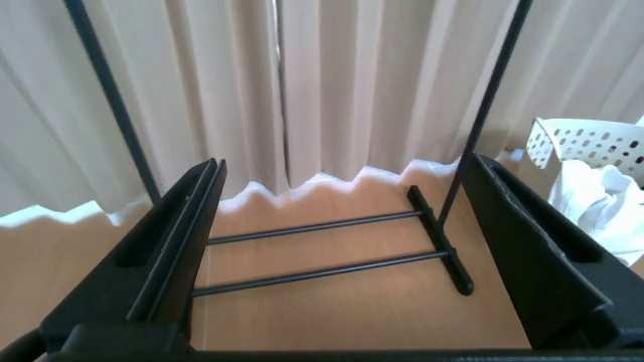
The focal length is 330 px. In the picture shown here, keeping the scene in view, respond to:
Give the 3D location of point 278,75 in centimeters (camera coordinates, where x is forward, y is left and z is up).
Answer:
(85.2, 10.9, 27.1)

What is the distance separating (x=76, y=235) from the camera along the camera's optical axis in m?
1.062

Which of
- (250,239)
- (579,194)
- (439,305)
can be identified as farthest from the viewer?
(250,239)

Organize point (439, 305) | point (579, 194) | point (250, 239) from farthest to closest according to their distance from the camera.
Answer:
point (250, 239), point (439, 305), point (579, 194)

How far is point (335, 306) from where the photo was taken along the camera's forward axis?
881mm

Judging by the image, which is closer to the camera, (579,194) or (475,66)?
(579,194)

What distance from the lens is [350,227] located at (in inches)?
42.40

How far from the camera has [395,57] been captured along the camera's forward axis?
0.955 metres

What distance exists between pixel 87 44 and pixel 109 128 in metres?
0.484

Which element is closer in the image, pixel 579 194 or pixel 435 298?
pixel 579 194

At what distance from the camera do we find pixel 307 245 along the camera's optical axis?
1.025m

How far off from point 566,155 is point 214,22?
1.102m

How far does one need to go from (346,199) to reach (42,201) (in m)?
1.012

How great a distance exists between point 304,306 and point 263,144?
1.588 ft

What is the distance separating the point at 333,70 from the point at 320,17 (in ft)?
0.470

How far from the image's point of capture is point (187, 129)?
3.113 ft

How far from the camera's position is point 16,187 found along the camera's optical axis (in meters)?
1.025

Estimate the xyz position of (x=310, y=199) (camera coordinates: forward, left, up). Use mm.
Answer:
(1171, 36, -67)

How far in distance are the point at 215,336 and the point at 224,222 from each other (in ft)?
1.227

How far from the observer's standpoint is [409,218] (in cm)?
110.9

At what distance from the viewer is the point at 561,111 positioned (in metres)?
1.201

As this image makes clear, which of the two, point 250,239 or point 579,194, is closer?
point 579,194

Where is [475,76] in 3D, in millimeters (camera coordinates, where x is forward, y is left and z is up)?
(1022, -481, 323)
